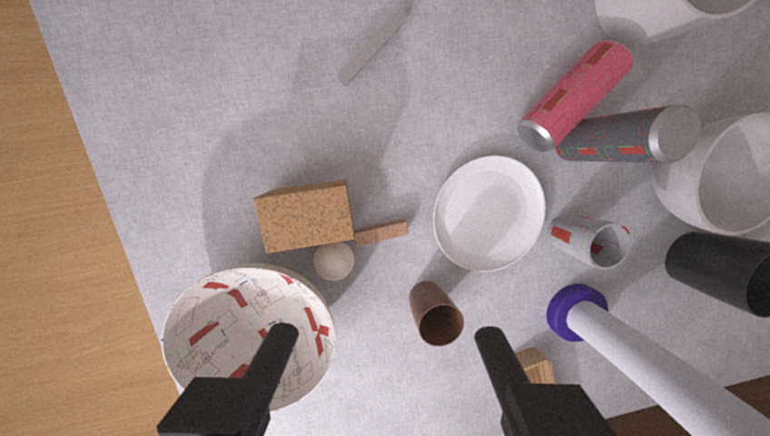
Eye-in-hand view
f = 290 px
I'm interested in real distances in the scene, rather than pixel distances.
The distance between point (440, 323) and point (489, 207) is 17.1cm.
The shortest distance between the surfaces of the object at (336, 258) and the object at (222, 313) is 1.4cm.
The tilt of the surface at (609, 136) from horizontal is 90 deg.
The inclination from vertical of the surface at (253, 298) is 90 deg.
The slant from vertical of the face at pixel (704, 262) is 4 deg.
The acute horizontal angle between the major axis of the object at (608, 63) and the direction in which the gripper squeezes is 47 deg.
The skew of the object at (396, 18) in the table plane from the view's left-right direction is 45 deg.
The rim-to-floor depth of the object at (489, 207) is 1.0cm.
